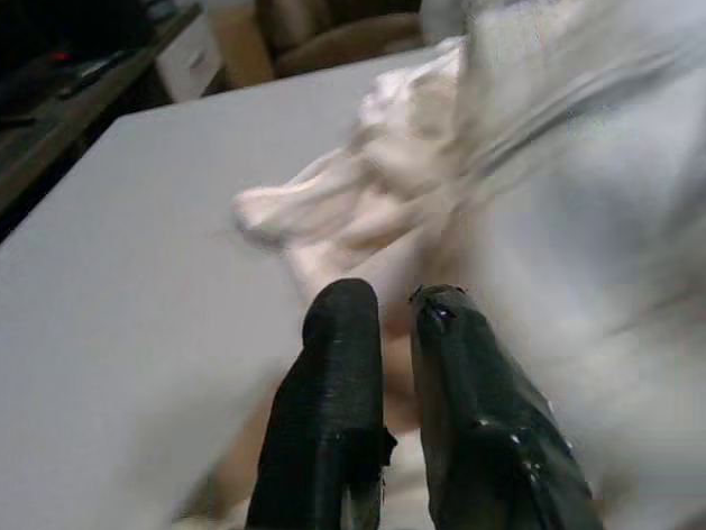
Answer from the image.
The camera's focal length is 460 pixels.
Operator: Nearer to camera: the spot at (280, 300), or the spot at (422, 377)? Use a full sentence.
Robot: Looking at the spot at (280, 300) and the spot at (422, 377), the camera sits closer to the spot at (422, 377).
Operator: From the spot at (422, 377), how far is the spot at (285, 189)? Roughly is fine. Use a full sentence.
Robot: From the spot at (422, 377) to the spot at (285, 189) it is 12 inches.
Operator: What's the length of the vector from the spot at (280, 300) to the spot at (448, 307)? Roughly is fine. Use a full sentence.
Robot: The vector from the spot at (280, 300) to the spot at (448, 307) has a length of 8 inches.
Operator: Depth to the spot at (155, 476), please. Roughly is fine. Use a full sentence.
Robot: The spot at (155, 476) lies at roughly 8 inches from the camera.
